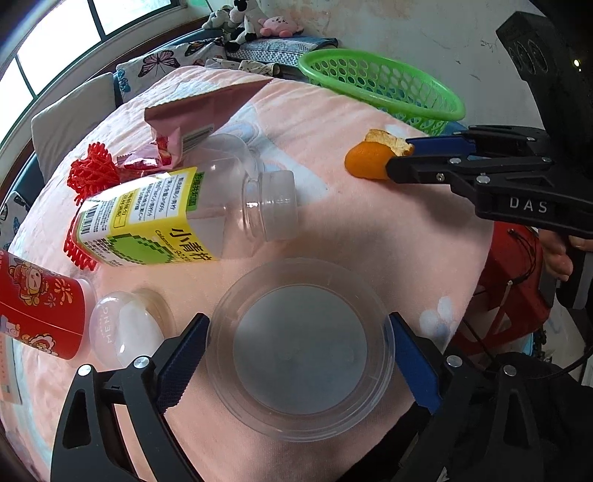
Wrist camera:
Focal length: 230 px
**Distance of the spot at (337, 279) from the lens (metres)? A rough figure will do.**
0.13 metres

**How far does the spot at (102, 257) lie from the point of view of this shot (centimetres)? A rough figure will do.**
13 centimetres

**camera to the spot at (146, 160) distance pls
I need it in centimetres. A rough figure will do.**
12 centimetres

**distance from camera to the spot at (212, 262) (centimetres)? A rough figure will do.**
14 centimetres

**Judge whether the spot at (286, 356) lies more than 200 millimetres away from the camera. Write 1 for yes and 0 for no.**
0

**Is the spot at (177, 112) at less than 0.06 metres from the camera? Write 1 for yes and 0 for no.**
0

